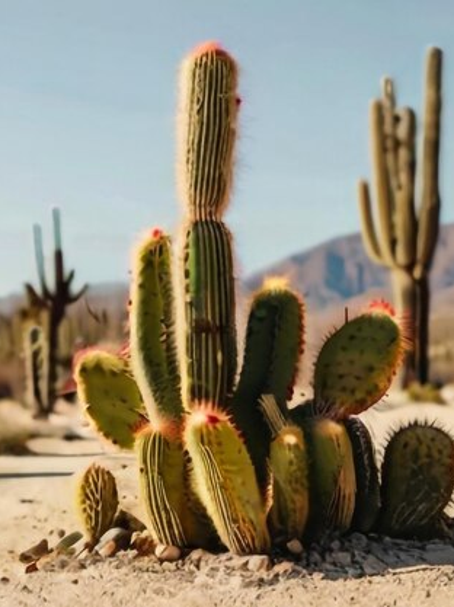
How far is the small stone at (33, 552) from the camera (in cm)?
837.1
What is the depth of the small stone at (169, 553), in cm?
766.0
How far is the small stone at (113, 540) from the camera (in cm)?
808.6
